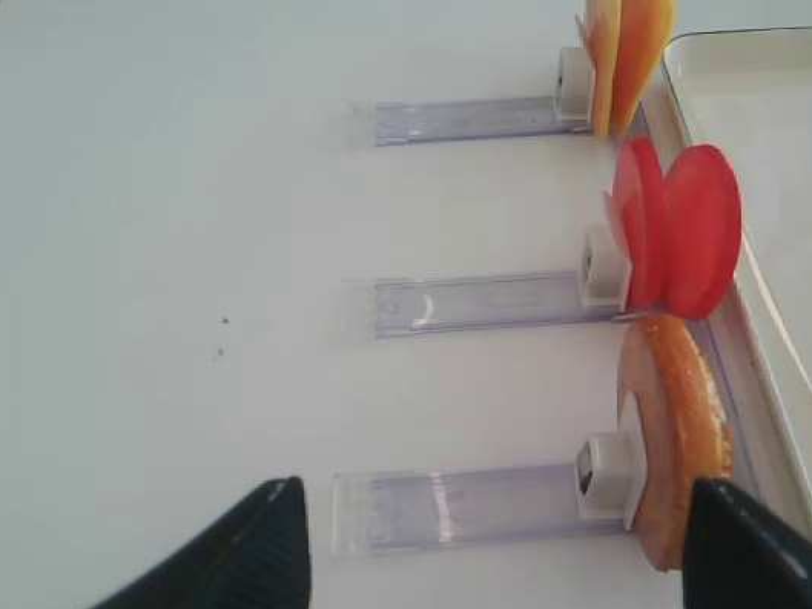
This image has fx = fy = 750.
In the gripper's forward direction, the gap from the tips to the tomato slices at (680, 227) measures 9.6 in.
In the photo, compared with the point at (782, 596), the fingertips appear higher.
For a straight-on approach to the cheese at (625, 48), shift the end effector 3.0 in right and 2.6 in up.
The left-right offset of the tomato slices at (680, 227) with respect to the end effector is 3.6 in right.
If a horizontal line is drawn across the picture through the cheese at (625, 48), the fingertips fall below it.
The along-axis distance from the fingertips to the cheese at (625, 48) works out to 13.5 in.
